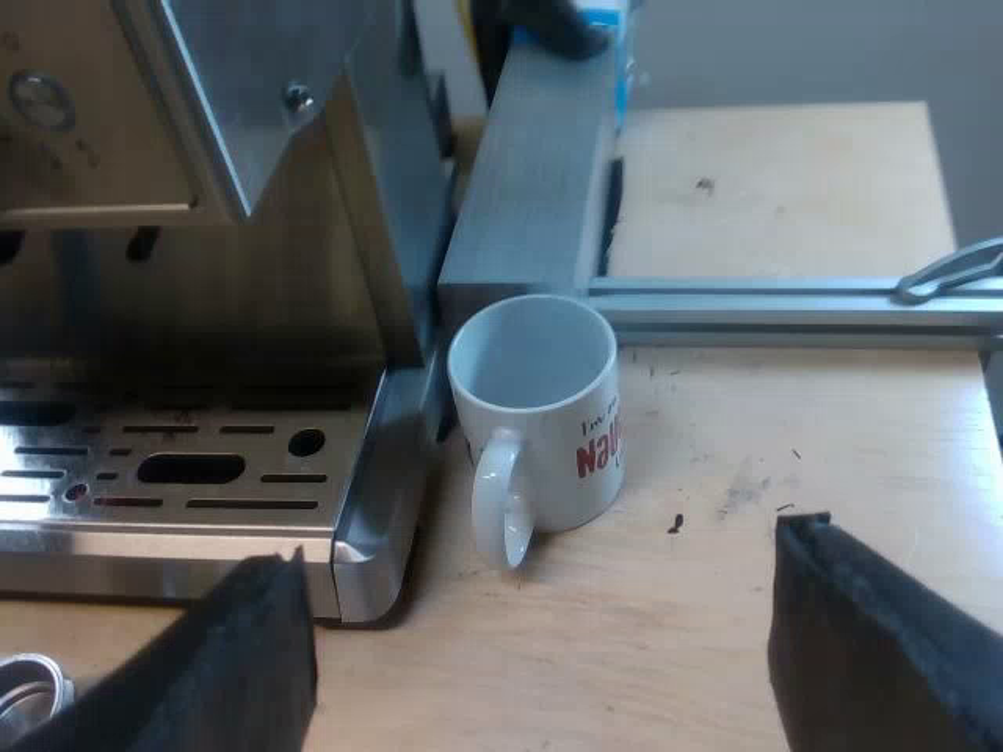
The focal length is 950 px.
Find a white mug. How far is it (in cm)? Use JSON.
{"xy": [532, 415], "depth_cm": 43.3}
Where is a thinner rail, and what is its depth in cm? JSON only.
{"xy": [784, 298], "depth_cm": 55.1}
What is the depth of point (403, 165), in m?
0.483
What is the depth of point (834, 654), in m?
0.097
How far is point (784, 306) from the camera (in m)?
0.546
